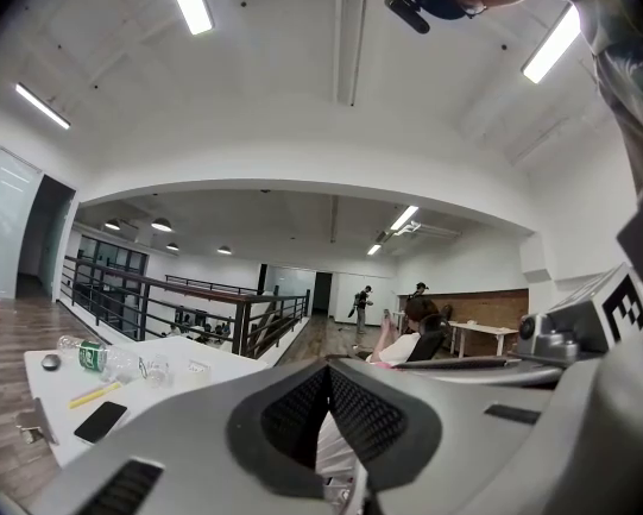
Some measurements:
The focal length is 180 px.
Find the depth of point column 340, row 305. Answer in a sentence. Looking through the camera, point column 340, row 305 is about 554.1 centimetres away.
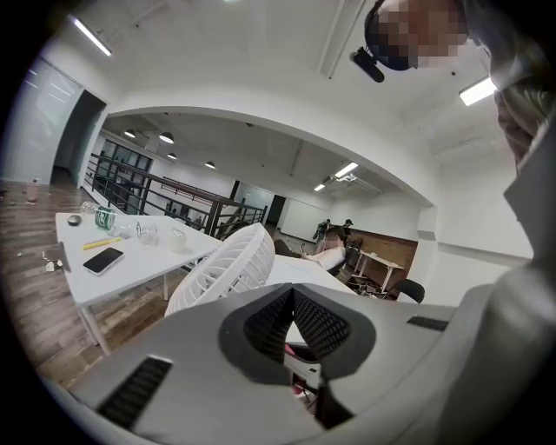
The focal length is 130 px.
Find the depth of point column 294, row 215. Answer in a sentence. Looking through the camera, point column 294, row 215 is about 541.3 centimetres away.
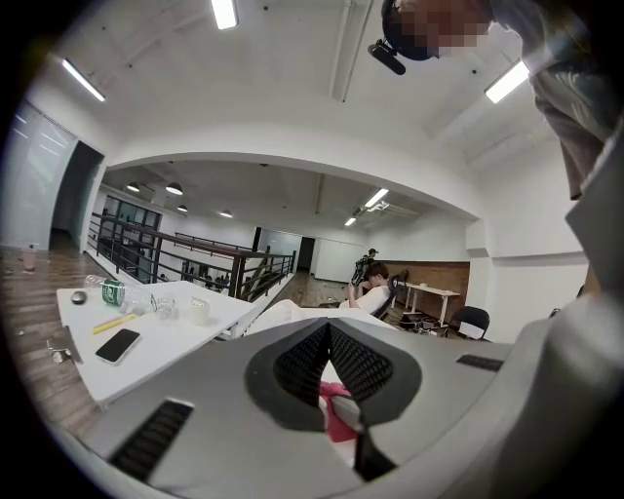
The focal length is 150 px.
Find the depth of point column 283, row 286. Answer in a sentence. Looking through the camera, point column 283, row 286 is about 381.3 centimetres away.
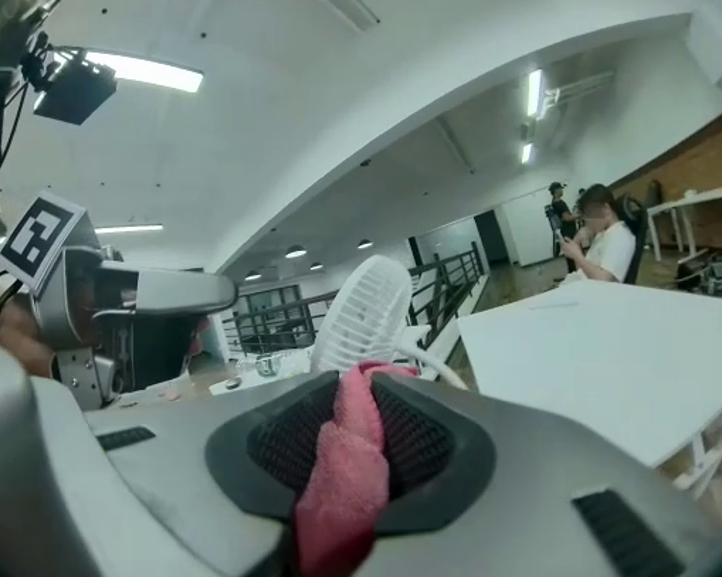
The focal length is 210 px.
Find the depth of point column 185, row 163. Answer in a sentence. Looking through the camera, point column 185, row 163 is about 247.2 centimetres away.
